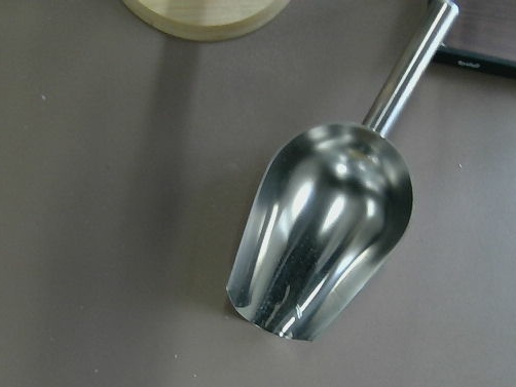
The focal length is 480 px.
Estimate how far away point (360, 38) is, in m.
0.35
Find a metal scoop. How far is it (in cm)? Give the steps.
Position in the image: (330, 215)
Edge pixels: (298, 135), (411, 192)
Span in pixels = sqrt((411 - 298)**2 + (192 - 135)**2) = 127 px
True span ~ 8.0 cm
Depth = focal length * true span / span in pixels = 480 * 8.0 / 127 = 30.2 cm
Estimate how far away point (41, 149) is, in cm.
32.7
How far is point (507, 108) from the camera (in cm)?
35.3
